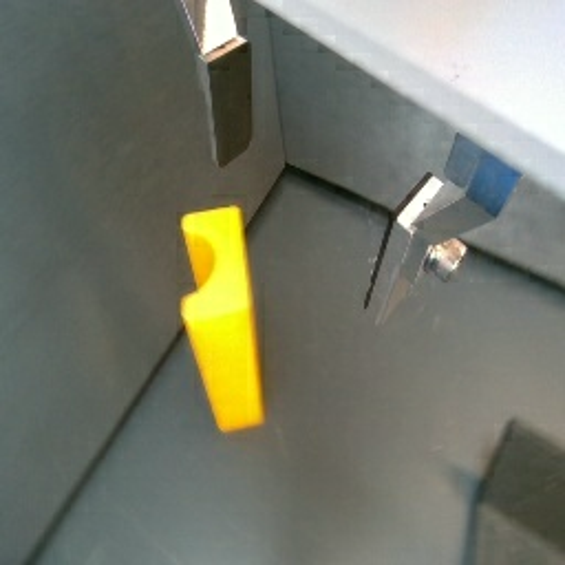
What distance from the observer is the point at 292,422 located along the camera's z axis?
226 mm

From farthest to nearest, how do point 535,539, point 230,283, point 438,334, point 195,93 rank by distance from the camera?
point 195,93, point 438,334, point 535,539, point 230,283

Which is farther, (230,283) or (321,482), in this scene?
(321,482)

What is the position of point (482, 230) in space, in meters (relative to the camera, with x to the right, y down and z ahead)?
(0.166, -0.033, 0.276)

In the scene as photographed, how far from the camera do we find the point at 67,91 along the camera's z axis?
21.5 centimetres

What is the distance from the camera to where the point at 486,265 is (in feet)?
0.926

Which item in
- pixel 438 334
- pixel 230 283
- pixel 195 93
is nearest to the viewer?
pixel 230 283

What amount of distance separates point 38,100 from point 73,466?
165 mm

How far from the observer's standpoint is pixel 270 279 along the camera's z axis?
281mm

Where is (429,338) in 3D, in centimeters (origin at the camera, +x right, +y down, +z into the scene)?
(11.2, 3.0, 25.2)

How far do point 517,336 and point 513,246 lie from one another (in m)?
0.055

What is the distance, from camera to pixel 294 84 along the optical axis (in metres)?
0.328

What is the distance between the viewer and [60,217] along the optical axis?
8.14 inches

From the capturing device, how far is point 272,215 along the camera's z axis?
0.315m

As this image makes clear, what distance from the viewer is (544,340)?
24.9cm

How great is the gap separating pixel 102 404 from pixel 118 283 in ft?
0.190

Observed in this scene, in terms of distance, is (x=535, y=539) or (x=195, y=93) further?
(x=195, y=93)

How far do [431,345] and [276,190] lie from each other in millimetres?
170

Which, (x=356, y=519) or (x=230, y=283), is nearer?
(x=230, y=283)

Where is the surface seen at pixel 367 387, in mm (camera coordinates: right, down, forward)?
(62, 53, 236)

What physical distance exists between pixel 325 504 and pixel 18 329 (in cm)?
18.9

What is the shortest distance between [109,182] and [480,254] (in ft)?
0.949

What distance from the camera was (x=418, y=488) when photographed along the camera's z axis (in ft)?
0.673
